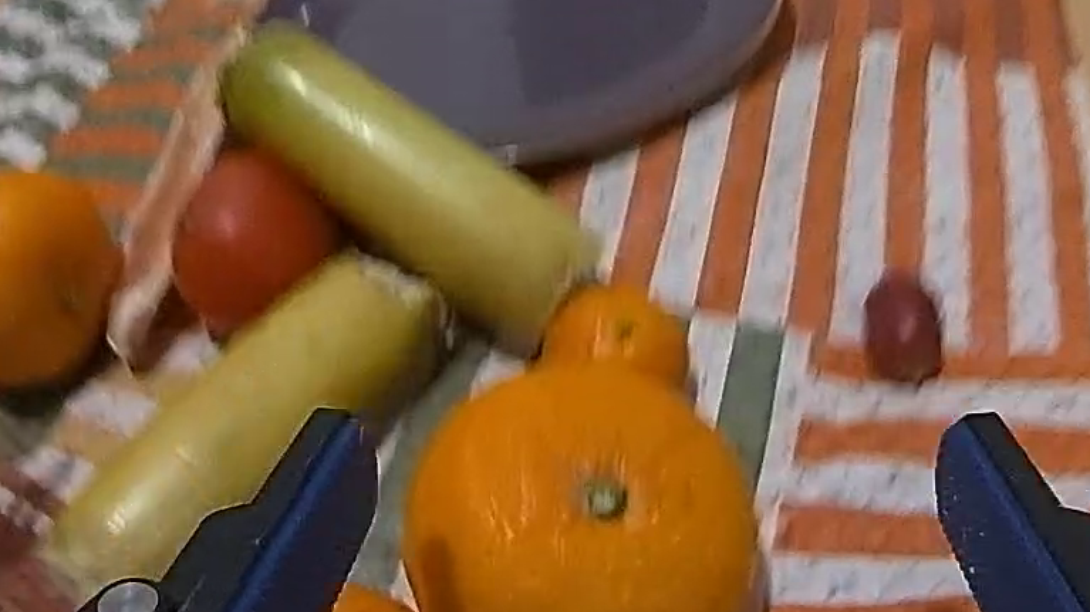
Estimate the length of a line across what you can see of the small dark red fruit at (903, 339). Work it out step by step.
Actual size ≈ 2.8 cm
Opposite edges: (903, 270), (903, 384)
Size in pixels = 384 − 270 = 114 px
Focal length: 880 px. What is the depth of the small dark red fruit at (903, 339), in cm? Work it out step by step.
Distance = focal length × actual size / size in pixels = 880 × 2.8 / 114 = 21.6 cm
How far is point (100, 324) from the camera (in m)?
0.214
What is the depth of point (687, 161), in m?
0.247
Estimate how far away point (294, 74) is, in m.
0.209
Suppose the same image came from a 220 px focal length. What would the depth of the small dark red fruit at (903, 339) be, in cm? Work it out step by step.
Distance = focal length × actual size / size in pixels = 220 × 2.8 / 114 = 5.4 cm
